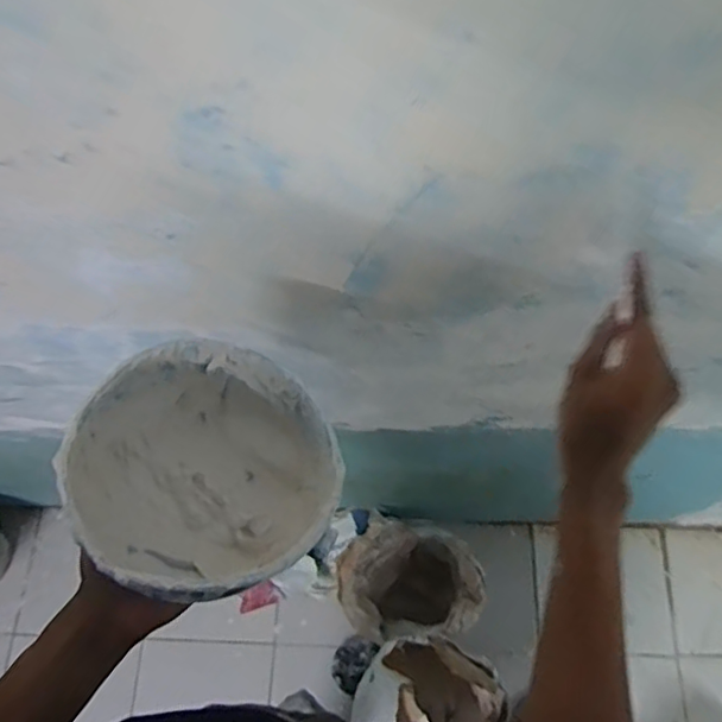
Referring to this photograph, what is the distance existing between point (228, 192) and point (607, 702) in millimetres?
457

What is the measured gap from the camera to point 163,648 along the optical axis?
1644mm

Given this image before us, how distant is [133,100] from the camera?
1.471 feet

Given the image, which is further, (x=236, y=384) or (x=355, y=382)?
(x=355, y=382)

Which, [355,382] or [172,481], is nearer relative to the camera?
[172,481]

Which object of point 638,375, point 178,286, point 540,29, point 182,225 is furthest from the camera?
point 178,286

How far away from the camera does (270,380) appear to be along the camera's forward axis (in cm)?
55.1

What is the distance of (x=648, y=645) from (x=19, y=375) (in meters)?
1.520

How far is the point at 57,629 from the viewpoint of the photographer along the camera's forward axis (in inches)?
19.18

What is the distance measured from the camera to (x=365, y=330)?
0.730m

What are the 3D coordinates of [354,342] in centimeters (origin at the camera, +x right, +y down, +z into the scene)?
(-0.7, -2.0, 75.6)

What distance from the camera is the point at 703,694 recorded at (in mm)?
1600

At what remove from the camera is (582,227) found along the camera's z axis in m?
0.560

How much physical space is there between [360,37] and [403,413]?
0.634 m

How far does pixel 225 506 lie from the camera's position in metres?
0.527

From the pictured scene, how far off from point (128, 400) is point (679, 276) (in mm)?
481

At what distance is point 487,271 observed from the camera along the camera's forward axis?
2.035 ft

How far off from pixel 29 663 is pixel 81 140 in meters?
0.369

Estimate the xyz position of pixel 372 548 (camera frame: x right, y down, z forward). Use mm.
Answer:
(24, 402, 1463)

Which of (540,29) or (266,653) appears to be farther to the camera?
(266,653)

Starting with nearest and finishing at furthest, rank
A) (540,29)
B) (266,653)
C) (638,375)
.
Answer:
(540,29)
(638,375)
(266,653)

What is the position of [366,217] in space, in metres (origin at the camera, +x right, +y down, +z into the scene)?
(0.004, -0.114, 0.543)

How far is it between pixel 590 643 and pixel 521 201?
329mm
